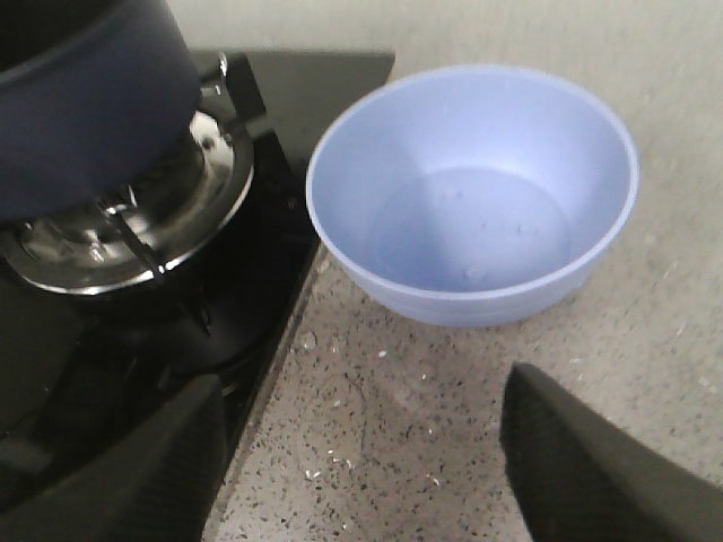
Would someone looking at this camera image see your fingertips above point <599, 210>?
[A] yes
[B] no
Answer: B
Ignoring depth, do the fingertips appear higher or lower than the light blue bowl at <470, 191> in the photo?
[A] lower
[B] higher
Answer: A
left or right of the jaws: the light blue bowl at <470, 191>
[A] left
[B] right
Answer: B
